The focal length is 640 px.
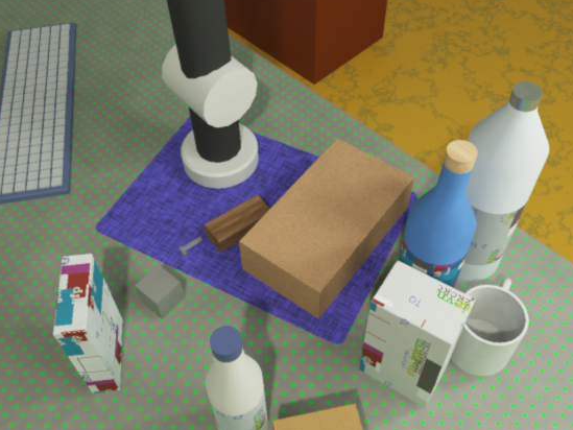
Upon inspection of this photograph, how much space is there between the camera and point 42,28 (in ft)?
4.050

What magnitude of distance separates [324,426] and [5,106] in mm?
785

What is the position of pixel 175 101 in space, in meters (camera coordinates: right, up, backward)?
(-0.196, 0.200, -1.128)

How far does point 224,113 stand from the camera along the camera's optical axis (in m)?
0.892

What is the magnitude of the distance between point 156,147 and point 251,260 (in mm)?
305

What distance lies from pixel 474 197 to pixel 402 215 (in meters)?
0.205

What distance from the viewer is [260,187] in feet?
3.303

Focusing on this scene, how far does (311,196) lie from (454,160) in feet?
0.979

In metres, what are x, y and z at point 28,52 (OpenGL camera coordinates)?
(-0.487, 0.307, -1.196)

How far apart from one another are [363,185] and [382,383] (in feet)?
0.894

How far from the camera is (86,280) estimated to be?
2.354 feet

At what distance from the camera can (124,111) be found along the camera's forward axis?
1116 mm

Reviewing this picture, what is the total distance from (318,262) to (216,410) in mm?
241

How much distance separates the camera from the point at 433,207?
2.283 ft

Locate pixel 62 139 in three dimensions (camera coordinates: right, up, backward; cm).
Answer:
(-37.3, 12.6, -105.5)

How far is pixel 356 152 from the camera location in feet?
3.117

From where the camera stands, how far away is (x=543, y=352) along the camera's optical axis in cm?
83.6

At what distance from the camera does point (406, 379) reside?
767 mm
